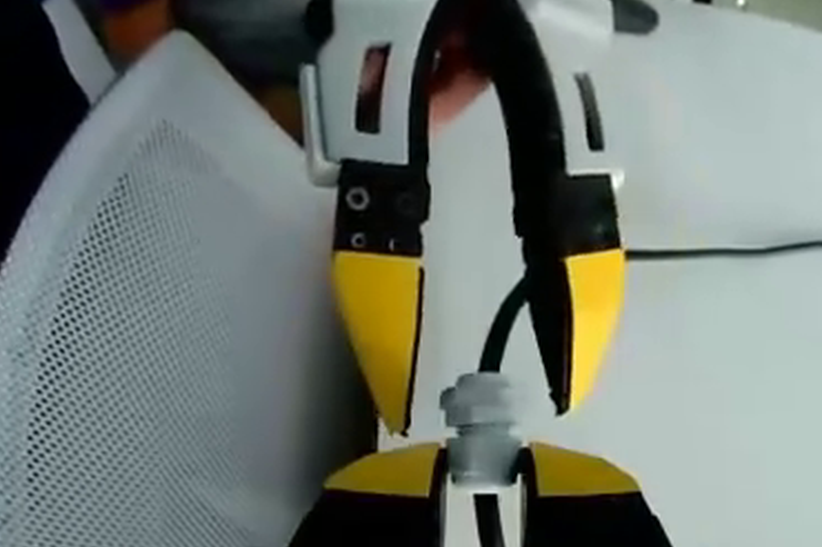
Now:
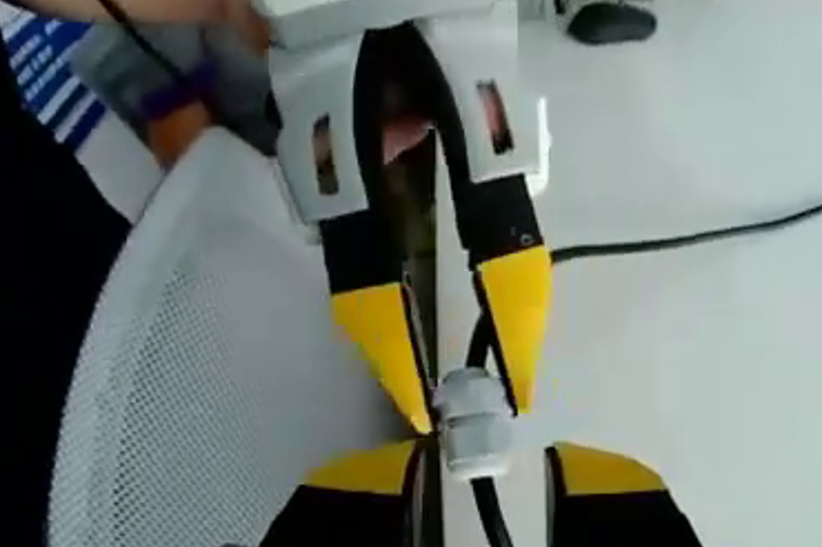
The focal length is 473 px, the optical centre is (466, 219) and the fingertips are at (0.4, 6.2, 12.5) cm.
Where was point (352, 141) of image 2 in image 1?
[408, 82]
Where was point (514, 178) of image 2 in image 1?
[601, 178]
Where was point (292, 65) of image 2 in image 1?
out of view
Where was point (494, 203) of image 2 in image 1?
[581, 198]
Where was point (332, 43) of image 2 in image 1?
out of view
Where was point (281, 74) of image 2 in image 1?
out of view
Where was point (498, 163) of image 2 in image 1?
[590, 160]
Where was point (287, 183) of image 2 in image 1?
[315, 107]
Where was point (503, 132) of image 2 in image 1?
[593, 129]
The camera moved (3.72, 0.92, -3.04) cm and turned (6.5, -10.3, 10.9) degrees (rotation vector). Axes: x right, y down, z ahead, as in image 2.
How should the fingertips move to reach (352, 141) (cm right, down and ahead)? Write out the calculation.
Same point in image 1: (408, 82)
Lens distortion: small
Without the rotation = (408, 82) rotated by (-6.5, 10.3, -10.9) degrees = (474, 144)
Parallax in x = 474 - 352 = 122 px
Pixels from centre = 474 - 466 = 8 px
Depth = (focal length * move right - pixels from centre * move ahead) / parallax = (473 * 3.72 - 8 * (-3.04)) / 122 = (1759.56 - (-24.32)) / 122 = 1783.88 / 122 = 14.6 cm
Right of the camera ≈ -3.7 cm
Down from the camera ≈ -2.5 cm
From the fingertips = (right, down, depth) - fingertips = (-3.7, -2.5, 14.6) - (0.4, 6.2, 12.5) = (-4.1, -8.7, 2.1) cm
Between the fingers? no
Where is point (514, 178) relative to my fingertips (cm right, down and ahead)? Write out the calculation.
Same point in image 1: (601, 178)
Lens distortion: small
Without the rotation = (601, 178) rotated by (-6.5, 10.3, -10.9) degrees = (691, 196)
Parallax in x = 691 - 514 = 177 px
Pixels from centre = 691 - 466 = 225 px
Depth = (focal length * move right - pixels from centre * move ahead) / parallax = (473 * 3.72 - 225 * (-3.04)) / 177 = (1759.56 - (-684)) / 177 = 2443.56 / 177 = 13.8 cm
Right of the camera = (x - centre x) * depth / focal length = (514 - 466) * 13.8 / 473 = 1.4 cm
Down from the camera = (y - centre y) * depth / focal length = (178 - 219) * 13.8 / 473 = -1.2 cm
From the fingertips = (right, down, depth) - fingertips = (1.4, -1.2, 13.8) - (0.4, 6.2, 12.5) = (1.0, -7.4, 1.3) cm
Between the fingers? no
